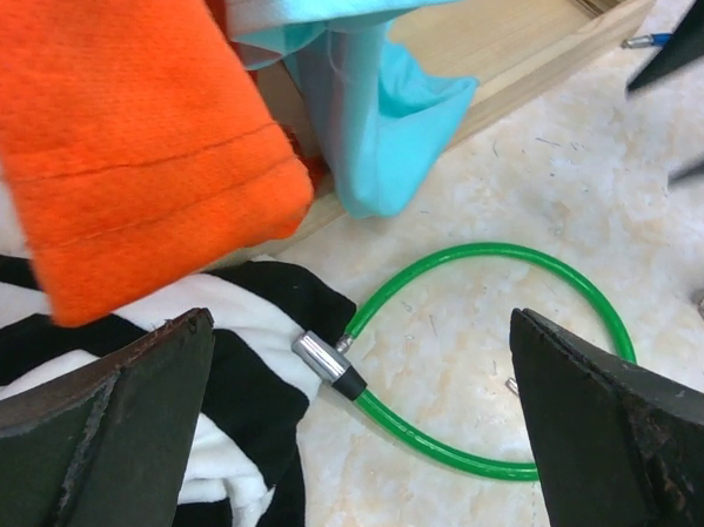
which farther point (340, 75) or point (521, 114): point (521, 114)
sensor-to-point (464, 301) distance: 41 centimetres
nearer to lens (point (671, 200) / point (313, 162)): point (313, 162)
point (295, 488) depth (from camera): 33 centimetres
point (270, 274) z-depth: 35 centimetres
